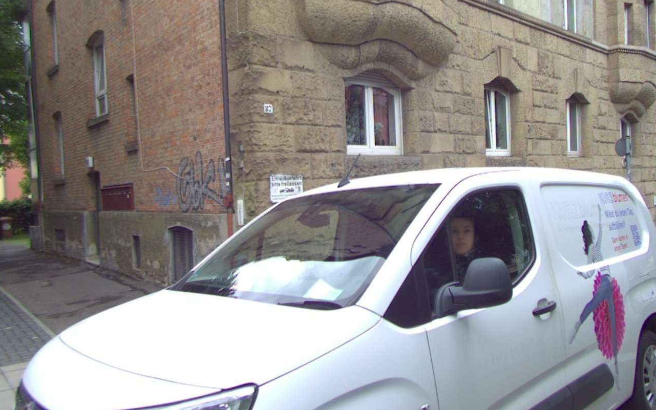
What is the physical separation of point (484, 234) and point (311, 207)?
1.13 meters

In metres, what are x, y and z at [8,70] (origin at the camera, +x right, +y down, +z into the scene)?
(-11.72, -4.76, 18.35)

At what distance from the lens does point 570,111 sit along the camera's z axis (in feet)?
47.1

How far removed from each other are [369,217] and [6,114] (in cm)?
1704

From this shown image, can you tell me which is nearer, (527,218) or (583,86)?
(527,218)

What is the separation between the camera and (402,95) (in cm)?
939

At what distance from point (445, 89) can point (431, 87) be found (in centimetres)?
46

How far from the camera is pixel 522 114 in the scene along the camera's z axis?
1198 cm

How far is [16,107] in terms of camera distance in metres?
16.2

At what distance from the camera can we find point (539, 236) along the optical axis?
9.41ft

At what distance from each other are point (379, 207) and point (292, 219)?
73 cm

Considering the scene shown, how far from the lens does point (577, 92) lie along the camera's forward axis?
1447 cm

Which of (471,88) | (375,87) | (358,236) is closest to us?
(358,236)

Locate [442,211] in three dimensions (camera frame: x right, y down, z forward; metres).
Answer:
(0.52, 0.03, 2.32)

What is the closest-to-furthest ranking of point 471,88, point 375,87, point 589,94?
point 375,87, point 471,88, point 589,94

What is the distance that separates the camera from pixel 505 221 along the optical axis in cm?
310

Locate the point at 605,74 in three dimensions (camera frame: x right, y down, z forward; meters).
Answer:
(8.26, -3.75, 15.23)

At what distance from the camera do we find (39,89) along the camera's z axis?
51.9 feet

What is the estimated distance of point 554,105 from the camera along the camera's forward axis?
512 inches

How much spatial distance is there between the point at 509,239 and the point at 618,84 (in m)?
15.0

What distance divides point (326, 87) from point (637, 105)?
13885 millimetres

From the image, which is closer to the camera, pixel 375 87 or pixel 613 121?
pixel 375 87

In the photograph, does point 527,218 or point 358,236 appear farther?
point 358,236
